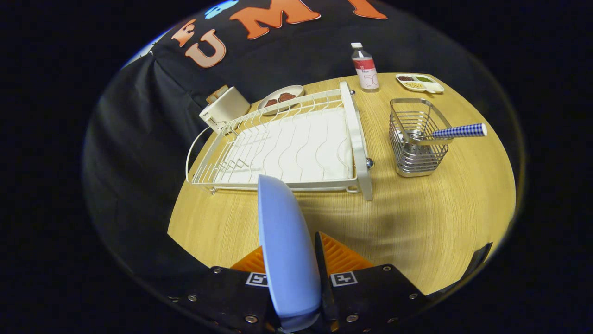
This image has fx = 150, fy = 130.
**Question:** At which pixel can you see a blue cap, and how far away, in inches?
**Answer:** can't see any blue cap

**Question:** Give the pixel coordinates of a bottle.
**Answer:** <366, 67>

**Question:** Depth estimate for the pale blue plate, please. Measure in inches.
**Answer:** roughly 3.1 inches

